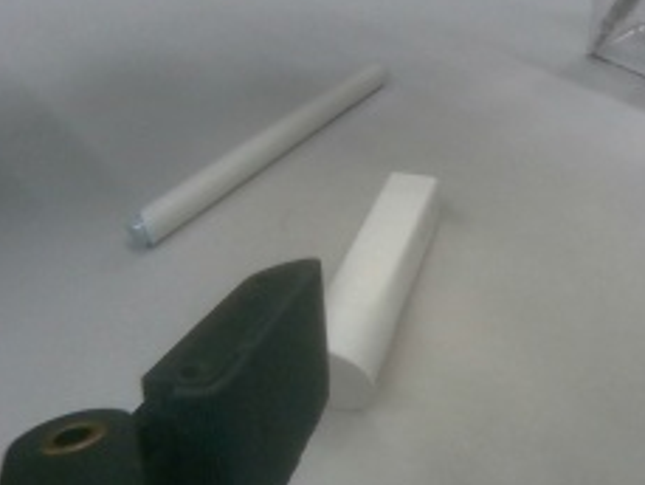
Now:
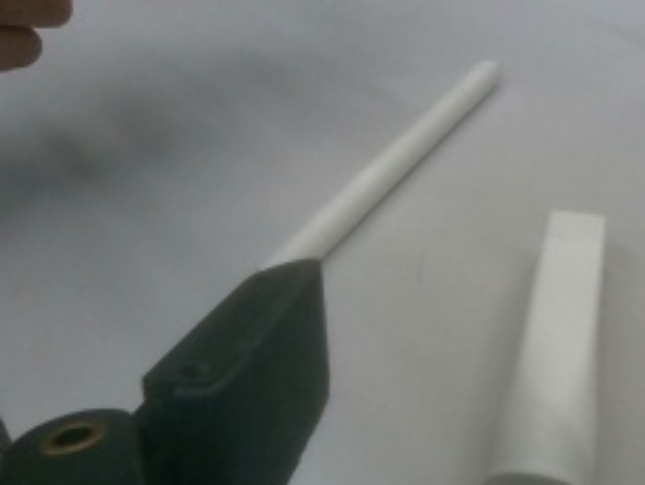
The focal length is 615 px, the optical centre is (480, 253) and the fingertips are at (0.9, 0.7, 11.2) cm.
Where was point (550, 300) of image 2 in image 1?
[372, 234]
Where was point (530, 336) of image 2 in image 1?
[349, 258]
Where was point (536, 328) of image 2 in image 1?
[355, 252]
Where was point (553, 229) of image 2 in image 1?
[389, 185]
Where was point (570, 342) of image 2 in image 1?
[381, 263]
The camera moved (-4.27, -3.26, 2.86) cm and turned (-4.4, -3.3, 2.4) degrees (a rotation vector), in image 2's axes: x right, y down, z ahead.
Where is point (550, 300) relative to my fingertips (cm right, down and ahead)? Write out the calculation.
Match in image 1: (372, 234)
Lens distortion: small
With the camera's turn undone = (372, 234) rotated by (4.4, 3.3, -2.4) degrees = (406, 191)
Disparity in x = 406 - 550 = -144 px
Pixels from centre = 406 - 480 = -74 px
Depth = (focal length * move right - pixels from centre * move ahead) / disparity = (615 * (-4.27) - (-74) * 2.86) / (-144) = (-2626.05 - (-211.64)) / (-144) = -2414.41 / (-144) = 16.8 cm
Right of the camera = (x - centre x) * depth / focal length = (550 - 480) * 16.8 / 615 = 1.9 cm
Down from the camera = (y - centre y) * depth / focal length = (300 - 253) * 16.8 / 615 = 1.3 cm
From the fingertips = (right, down, depth) - fingertips = (1.9, 1.3, 16.8) - (0.9, 0.7, 11.2) = (1.0, 0.6, 5.6) cm
Between the fingers? no
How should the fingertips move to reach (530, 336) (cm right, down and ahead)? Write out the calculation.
Match in image 1: (349, 258)
Lens distortion: small
With the camera's turn undone = (349, 258) rotated by (4.4, 3.3, -2.4) degrees = (385, 216)
Disparity in x = 385 - 530 = -145 px
Pixels from centre = 385 - 480 = -95 px
Depth = (focal length * move right - pixels from centre * move ahead) / disparity = (615 * (-4.27) - (-95) * 2.86) / (-145) = (-2626.05 - (-271.7)) / (-145) = -2354.35 / (-145) = 16.2 cm
Right of the camera = (x - centre x) * depth / focal length = (530 - 480) * 16.2 / 615 = 1.3 cm
Down from the camera = (y - centre y) * depth / focal length = (336 - 253) * 16.2 / 615 = 2.2 cm
From the fingertips = (right, down, depth) - fingertips = (1.3, 2.2, 16.2) - (0.9, 0.7, 11.2) = (0.4, 1.5, 5.0) cm
Between the fingers? no
